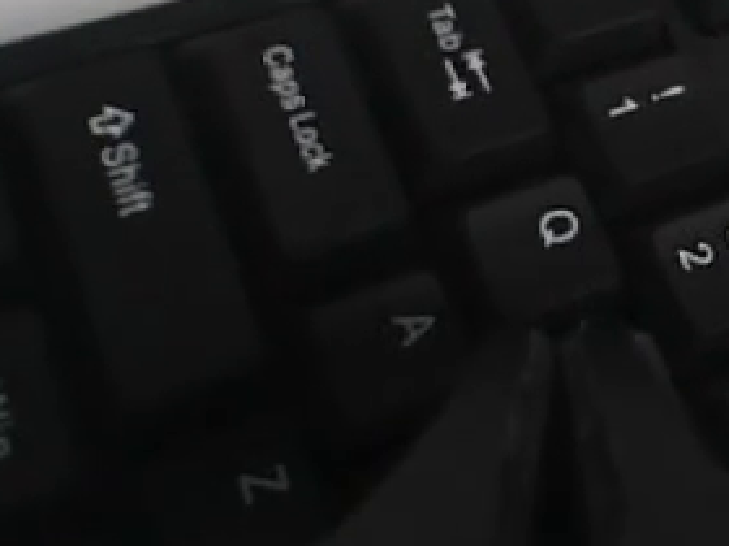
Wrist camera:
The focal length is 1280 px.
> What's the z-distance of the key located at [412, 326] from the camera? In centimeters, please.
13.4 cm
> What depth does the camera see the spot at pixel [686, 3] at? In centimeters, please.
15.1 cm
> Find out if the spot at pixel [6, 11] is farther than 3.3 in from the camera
yep
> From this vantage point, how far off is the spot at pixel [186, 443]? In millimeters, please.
130 mm
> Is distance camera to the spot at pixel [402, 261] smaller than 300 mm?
yep
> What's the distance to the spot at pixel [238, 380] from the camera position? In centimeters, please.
13.1 cm
